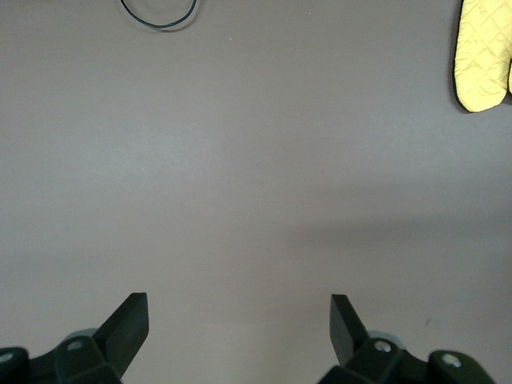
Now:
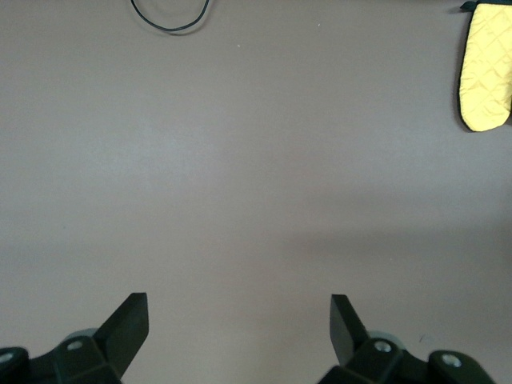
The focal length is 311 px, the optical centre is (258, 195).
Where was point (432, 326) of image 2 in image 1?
[438, 309]
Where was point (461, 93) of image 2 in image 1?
[456, 74]
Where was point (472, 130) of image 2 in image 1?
[469, 111]
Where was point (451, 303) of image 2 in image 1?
[456, 286]
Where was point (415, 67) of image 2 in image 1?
[409, 51]
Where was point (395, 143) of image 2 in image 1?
[392, 128]
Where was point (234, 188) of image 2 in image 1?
[234, 182]
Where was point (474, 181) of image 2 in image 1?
[473, 162]
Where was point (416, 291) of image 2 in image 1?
[420, 275]
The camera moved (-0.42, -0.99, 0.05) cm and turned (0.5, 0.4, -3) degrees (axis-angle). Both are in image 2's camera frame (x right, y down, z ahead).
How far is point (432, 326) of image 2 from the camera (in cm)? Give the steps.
Match in image 1: (438, 309)
Lens distortion: small
With the camera's turn undone = (438, 309) rotated by (-0.5, -0.4, 3) degrees = (429, 321)
Disparity in y = 321 - 326 = -5 px, too small to triangulate
Estimated depth ≈ 62.4 cm
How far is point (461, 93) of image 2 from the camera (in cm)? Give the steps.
Match in image 1: (456, 74)
Lens distortion: small
With the camera's turn undone = (456, 74) rotated by (-0.5, -0.4, 3) degrees = (458, 88)
Disparity in y = 88 - 93 = -5 px, too small to triangulate
Estimated depth ≈ 57.6 cm
